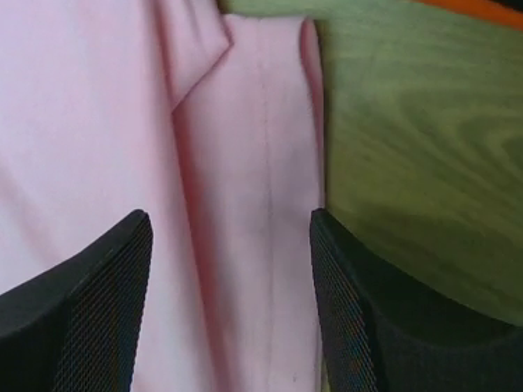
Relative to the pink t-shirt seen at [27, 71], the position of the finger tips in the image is lower.
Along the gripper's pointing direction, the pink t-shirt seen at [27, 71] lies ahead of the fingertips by 8.1 cm.
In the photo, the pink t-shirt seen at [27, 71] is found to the left of the gripper.
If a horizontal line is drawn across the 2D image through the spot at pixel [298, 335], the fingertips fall above it.
